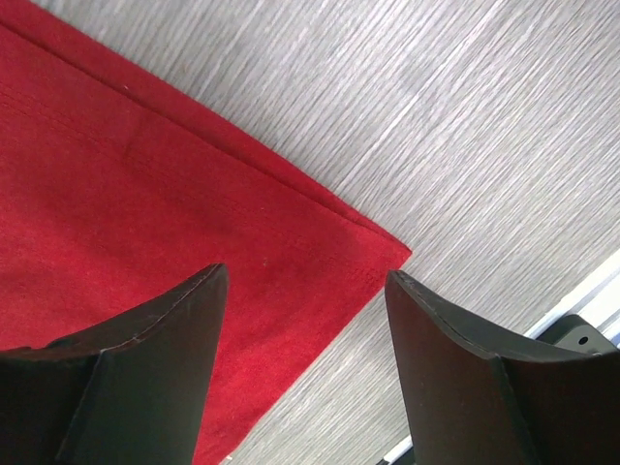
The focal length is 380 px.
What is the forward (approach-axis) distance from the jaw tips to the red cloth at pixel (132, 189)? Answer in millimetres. Measured along the approach axis, the fingertips are short of the red cloth at pixel (132, 189) by 28 millimetres.
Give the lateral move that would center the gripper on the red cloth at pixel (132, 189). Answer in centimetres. The TCP must translate sideways to align with the red cloth at pixel (132, 189), by 6.9 centimetres left.
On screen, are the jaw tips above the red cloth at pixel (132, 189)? No.
